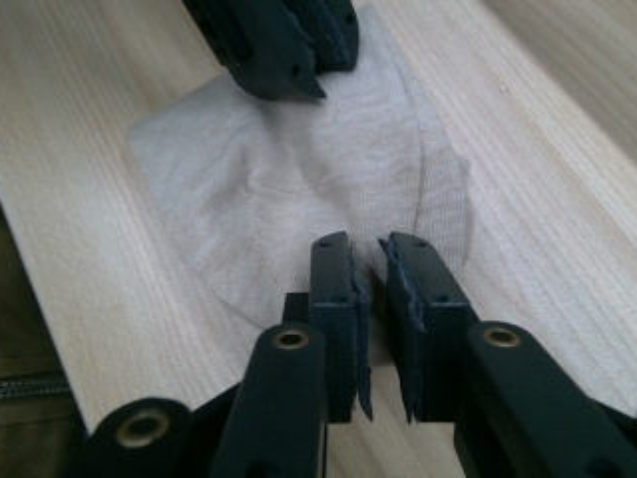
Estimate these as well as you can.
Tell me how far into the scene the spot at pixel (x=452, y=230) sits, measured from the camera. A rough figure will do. Approximately 10 centimetres
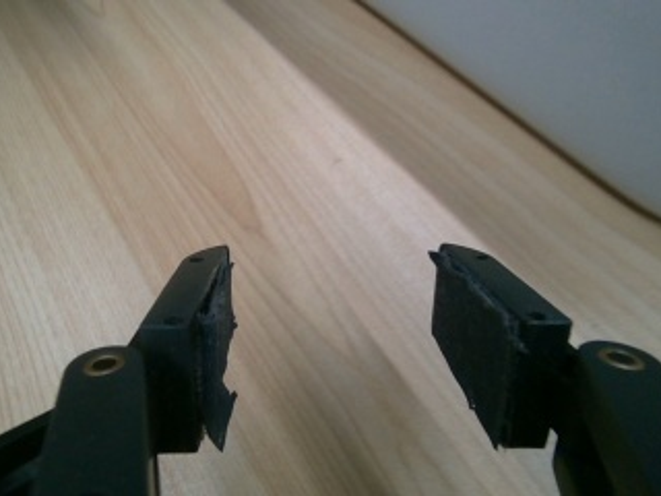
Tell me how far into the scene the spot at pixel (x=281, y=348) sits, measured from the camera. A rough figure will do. Approximately 13 centimetres
